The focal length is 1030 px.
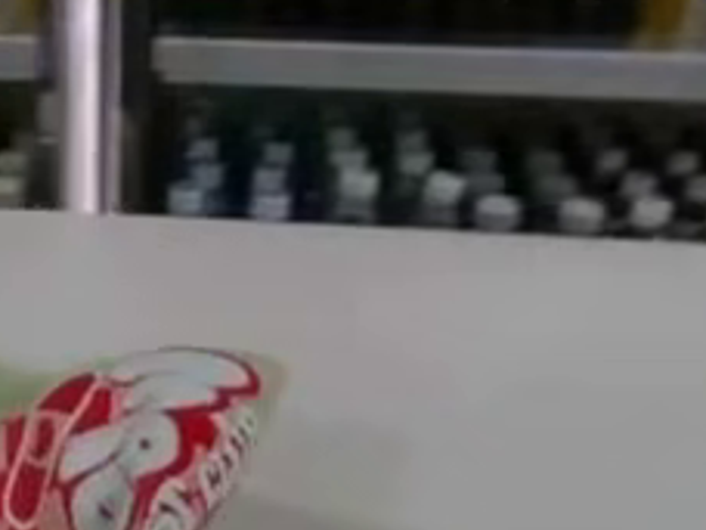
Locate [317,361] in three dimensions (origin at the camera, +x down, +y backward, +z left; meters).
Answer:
(0.033, -0.359, 0.013)

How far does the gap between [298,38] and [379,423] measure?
0.666 m

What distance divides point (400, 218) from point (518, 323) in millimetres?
656

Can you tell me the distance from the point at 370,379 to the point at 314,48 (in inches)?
24.93

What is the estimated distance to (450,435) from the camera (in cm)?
33.1

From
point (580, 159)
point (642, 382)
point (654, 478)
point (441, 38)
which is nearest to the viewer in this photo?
point (654, 478)

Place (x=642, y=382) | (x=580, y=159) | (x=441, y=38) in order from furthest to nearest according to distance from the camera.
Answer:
(x=580, y=159), (x=441, y=38), (x=642, y=382)

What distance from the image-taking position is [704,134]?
4.087ft

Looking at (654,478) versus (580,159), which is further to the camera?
(580,159)

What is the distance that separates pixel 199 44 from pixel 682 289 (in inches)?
23.09

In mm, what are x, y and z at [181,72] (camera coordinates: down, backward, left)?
(-171, -928, 155)

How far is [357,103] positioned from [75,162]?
0.423 meters

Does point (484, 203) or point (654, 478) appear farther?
point (484, 203)

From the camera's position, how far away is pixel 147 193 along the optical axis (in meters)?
1.068

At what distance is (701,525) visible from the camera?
31.0 cm

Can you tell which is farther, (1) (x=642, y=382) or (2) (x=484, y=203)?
(2) (x=484, y=203)

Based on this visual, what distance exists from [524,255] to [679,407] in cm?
10.6

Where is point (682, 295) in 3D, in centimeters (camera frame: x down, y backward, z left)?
(1.4, -43.4, -12.3)

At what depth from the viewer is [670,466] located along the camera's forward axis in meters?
0.332

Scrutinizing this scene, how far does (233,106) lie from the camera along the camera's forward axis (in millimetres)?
1208

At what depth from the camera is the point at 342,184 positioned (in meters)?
1.024

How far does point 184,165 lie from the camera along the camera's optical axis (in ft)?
3.617

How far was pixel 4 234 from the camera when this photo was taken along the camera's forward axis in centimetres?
41.2
